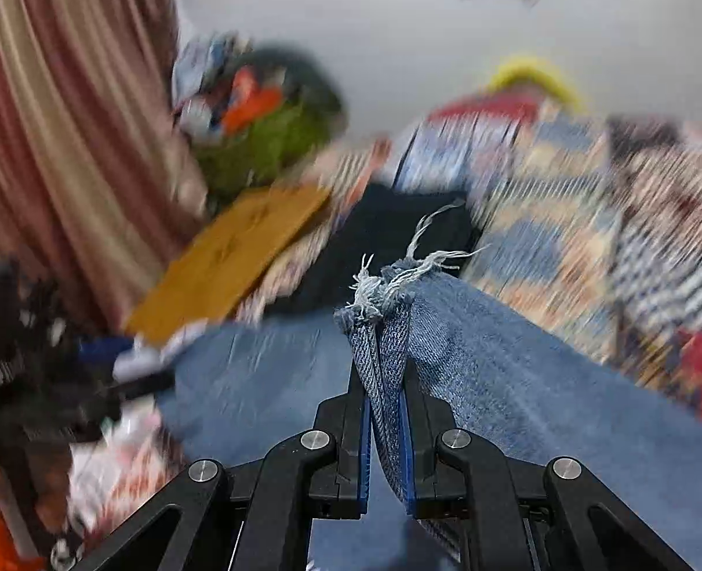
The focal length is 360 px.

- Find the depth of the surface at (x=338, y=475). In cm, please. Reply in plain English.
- As far as I can tell, the surface at (x=338, y=475) is 7.6 centimeters from the camera.
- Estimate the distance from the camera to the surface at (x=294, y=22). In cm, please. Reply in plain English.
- The distance between the lens and the surface at (x=294, y=22) is 137.5 centimeters.
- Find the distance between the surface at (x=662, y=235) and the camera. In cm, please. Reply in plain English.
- The surface at (x=662, y=235) is at a depth of 30.2 centimeters.
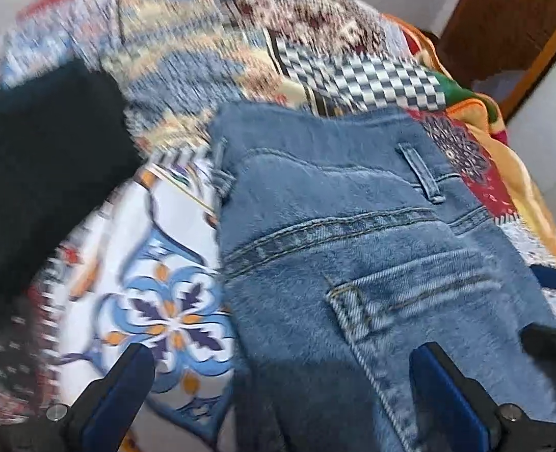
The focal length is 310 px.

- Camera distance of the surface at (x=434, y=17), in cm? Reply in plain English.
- The scene depth at the surface at (x=434, y=17) is 171.0 centimeters.
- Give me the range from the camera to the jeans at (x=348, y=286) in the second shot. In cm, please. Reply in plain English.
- As far as I can tell, the jeans at (x=348, y=286) in the second shot is 11.5 centimeters from the camera.
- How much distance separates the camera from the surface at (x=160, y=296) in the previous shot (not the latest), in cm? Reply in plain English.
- The distance between the lens and the surface at (x=160, y=296) in the previous shot (not the latest) is 77.5 centimeters.
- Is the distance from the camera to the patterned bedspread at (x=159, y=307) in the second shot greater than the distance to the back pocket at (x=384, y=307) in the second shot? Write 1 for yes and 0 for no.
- 1
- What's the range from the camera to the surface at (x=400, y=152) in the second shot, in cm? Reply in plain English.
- The camera is separated from the surface at (x=400, y=152) in the second shot by 19.9 centimeters.
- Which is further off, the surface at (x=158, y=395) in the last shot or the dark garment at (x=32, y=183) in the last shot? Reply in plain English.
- Of the surface at (x=158, y=395) in the last shot and the dark garment at (x=32, y=183) in the last shot, the one with the larger depth is the dark garment at (x=32, y=183) in the last shot.
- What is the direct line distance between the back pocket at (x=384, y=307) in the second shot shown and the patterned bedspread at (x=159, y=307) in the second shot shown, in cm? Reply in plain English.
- distance from the back pocket at (x=384, y=307) in the second shot shown to the patterned bedspread at (x=159, y=307) in the second shot shown is roughly 10.6 centimeters
